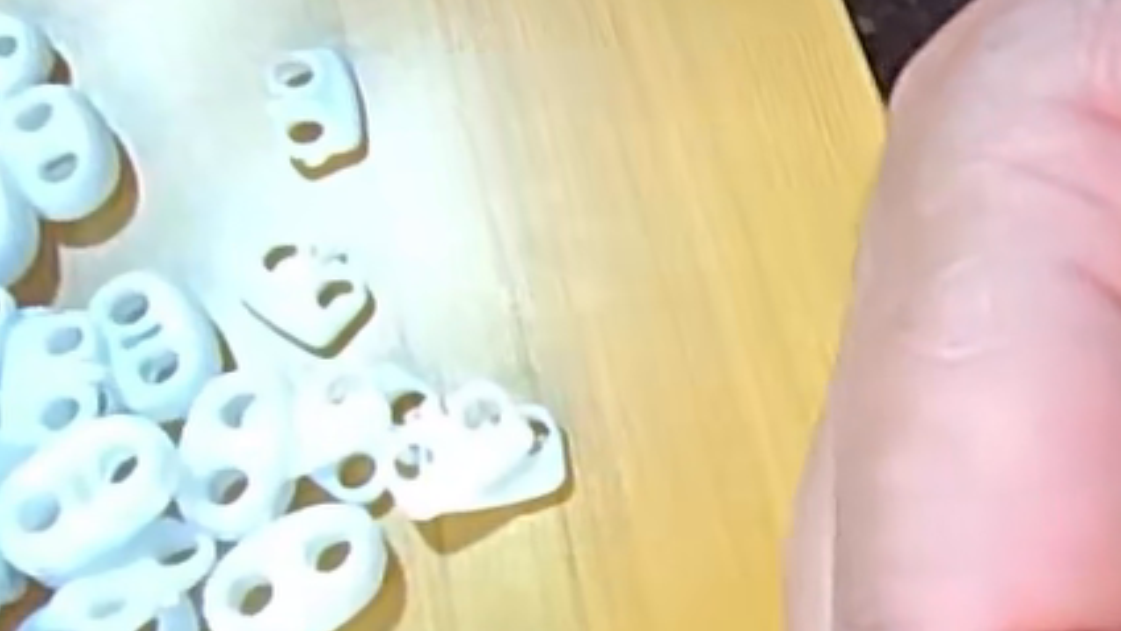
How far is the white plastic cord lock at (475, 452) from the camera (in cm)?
18.9
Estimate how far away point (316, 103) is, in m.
0.21
